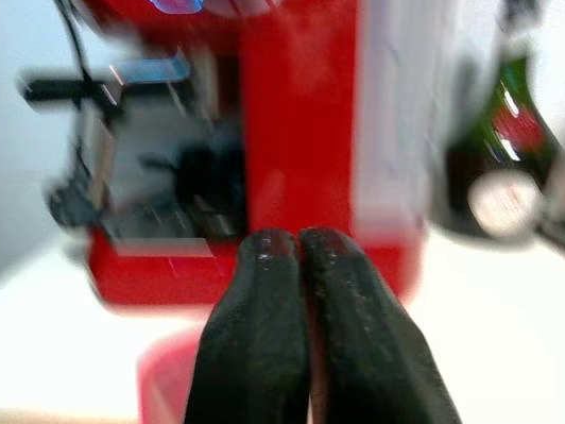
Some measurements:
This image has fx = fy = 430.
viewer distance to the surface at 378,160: 28 centimeters.
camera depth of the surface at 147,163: 48 centimeters.
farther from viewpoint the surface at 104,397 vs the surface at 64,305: The surface at 64,305.
